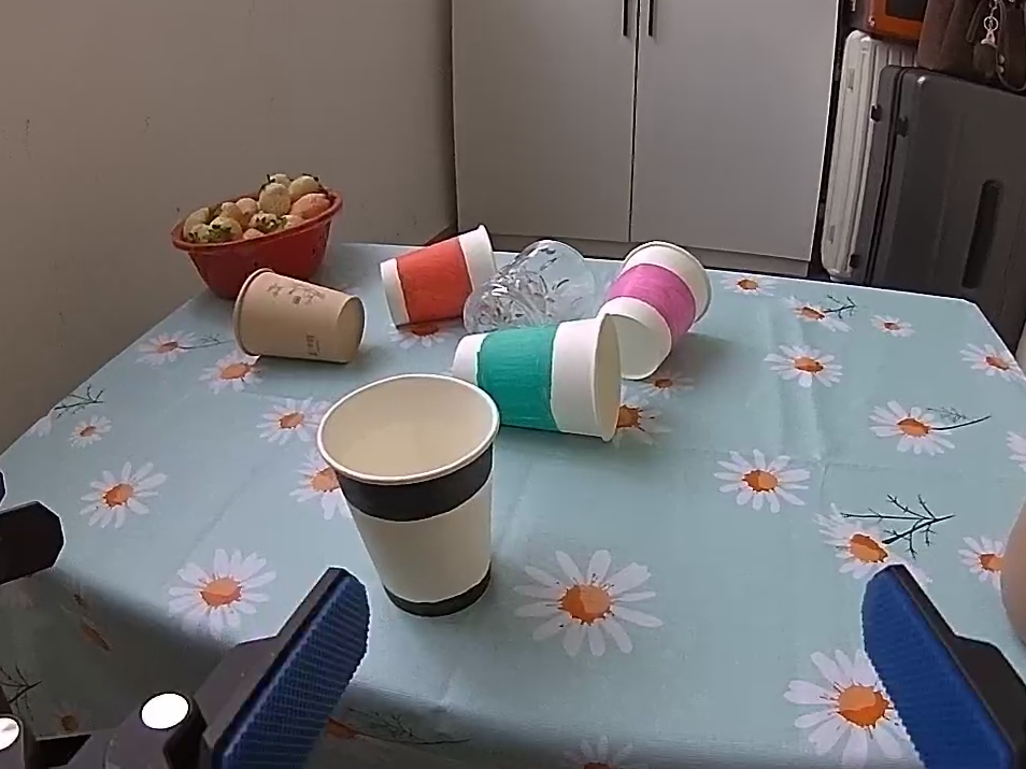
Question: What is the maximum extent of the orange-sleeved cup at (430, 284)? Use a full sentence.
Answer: Based on the photo, the length of the orange-sleeved cup at (430, 284) is estimated at 0.092 m.

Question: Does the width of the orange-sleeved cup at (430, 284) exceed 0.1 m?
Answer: no

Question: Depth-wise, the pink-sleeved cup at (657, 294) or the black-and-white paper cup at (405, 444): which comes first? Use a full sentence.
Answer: In the depth comparison of the pink-sleeved cup at (657, 294) and the black-and-white paper cup at (405, 444), the closer one is the black-and-white paper cup.

